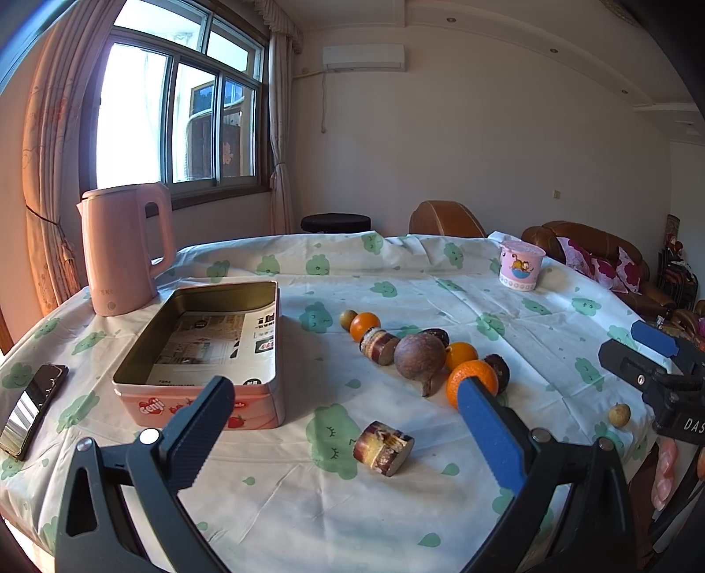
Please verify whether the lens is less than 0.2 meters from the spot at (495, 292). no
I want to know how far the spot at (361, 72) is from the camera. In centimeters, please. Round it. About 192 centimeters from the camera.
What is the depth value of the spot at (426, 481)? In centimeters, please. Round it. 15 centimeters.
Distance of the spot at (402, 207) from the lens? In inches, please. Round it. I'd say 97 inches.
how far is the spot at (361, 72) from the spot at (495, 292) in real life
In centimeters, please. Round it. Roughly 266 centimeters in a straight line.
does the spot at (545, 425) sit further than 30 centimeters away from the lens no
